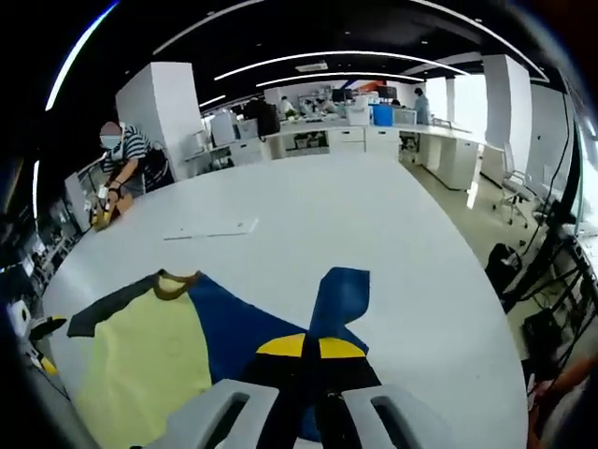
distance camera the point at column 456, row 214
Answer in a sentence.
The range from the camera to the point at column 456, row 214 is 170 centimeters.
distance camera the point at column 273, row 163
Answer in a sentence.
The range from the camera to the point at column 273, row 163 is 84 centimeters.
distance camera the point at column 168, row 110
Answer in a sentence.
The range from the camera to the point at column 168, row 110 is 181 centimeters.
